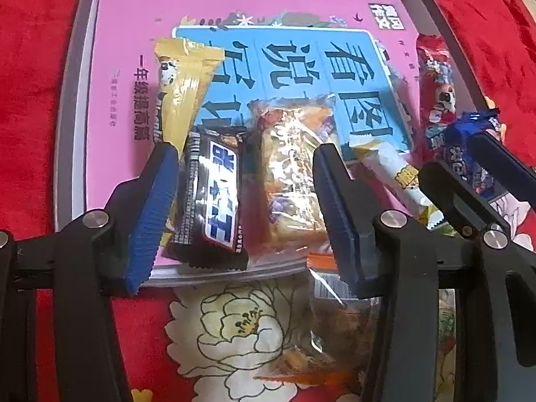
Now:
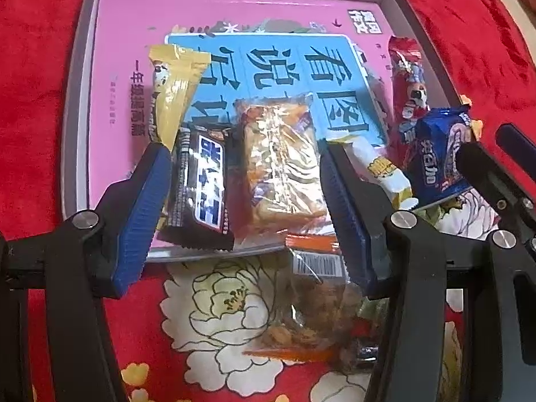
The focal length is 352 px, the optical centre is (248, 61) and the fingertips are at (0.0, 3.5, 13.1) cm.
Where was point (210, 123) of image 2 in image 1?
[222, 126]
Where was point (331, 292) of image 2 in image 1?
[356, 318]
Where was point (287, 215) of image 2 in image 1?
[309, 232]
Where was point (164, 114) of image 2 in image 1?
[172, 118]
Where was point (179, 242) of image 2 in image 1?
[187, 260]
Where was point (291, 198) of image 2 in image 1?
[314, 214]
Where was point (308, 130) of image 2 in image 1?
[332, 136]
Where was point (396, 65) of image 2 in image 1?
[424, 65]
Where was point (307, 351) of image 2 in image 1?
[324, 375]
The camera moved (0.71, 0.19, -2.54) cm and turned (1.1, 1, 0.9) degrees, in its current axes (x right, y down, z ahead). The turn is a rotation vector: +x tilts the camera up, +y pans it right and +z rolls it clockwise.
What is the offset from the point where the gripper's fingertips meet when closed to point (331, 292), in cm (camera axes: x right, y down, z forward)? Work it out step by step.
Match in image 1: (356, 318)
Lens distortion: too large to triangulate
Depth by eye ≈ 15.6 cm
Right of the camera ≈ 4.5 cm
Down from the camera ≈ 12.5 cm
Offset = (right, down, depth) - fingertips = (4.5, 12.5, 15.6) - (0.0, 3.5, 13.1) = (4.5, 9.0, 2.5) cm
Between the fingers? no
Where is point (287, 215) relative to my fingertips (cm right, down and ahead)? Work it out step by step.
Match in image 1: (309, 232)
Lens distortion: too large to triangulate
Depth by eye ≈ 18.6 cm
Right of the camera ≈ 2.2 cm
Down from the camera ≈ 8.8 cm
Offset = (right, down, depth) - fingertips = (2.2, 8.8, 18.6) - (0.0, 3.5, 13.1) = (2.2, 5.3, 5.5) cm
Between the fingers? no
